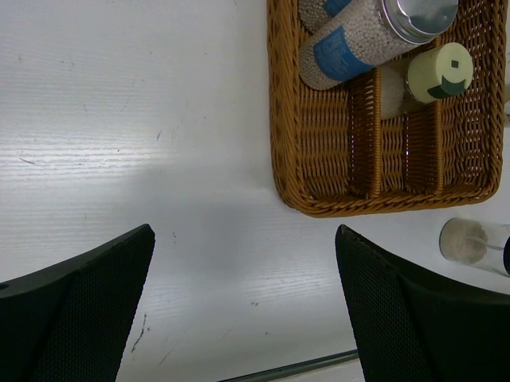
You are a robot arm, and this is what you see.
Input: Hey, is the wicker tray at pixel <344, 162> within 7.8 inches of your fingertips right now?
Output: No
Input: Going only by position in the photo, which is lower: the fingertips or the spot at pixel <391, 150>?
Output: The fingertips
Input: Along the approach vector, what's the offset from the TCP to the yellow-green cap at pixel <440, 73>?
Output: 7.0 inches
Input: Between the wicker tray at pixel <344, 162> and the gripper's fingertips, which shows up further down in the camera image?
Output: The gripper's fingertips
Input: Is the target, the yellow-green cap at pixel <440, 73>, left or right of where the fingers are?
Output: Right
